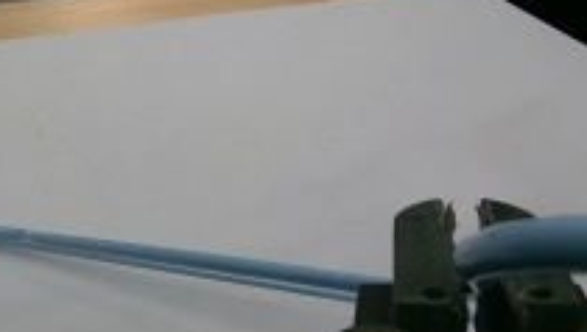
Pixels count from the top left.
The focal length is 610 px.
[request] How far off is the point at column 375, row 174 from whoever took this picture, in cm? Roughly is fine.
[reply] 32 cm
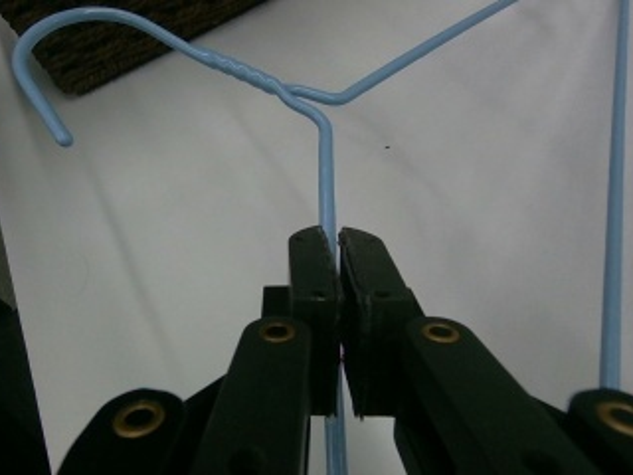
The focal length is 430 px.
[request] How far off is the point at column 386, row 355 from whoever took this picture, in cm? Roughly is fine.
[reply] 8 cm
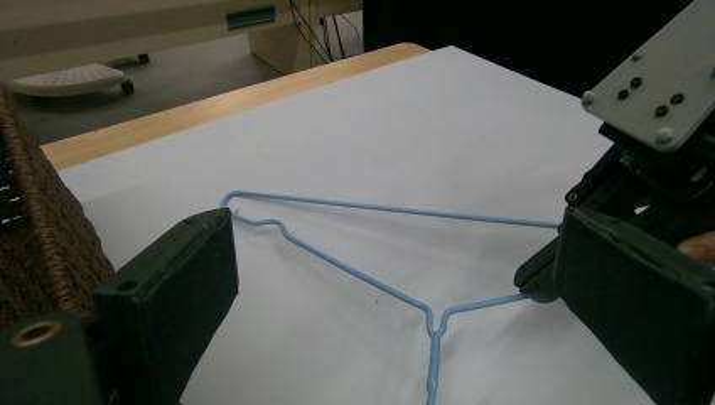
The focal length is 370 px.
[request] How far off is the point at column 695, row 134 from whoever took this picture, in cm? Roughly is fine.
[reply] 16 cm
